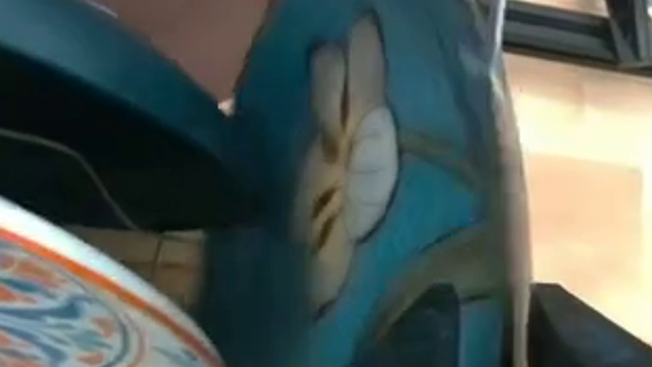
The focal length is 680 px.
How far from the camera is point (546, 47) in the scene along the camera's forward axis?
337mm

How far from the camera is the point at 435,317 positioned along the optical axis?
8.9cm

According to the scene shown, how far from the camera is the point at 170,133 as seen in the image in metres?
0.166

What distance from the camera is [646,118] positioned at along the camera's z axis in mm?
335

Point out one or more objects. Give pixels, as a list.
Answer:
- dark teal plate [380, 183]

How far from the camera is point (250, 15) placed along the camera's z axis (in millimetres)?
226

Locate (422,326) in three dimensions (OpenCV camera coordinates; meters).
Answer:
(0.012, 0.018, 0.086)

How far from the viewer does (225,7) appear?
226 mm

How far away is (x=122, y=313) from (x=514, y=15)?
0.252 metres

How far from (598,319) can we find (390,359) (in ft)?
0.097

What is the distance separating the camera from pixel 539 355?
0.089m

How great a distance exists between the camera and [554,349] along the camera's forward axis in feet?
0.270

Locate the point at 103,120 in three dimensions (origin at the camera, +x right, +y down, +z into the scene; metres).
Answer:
(-0.047, -0.014, 0.161)
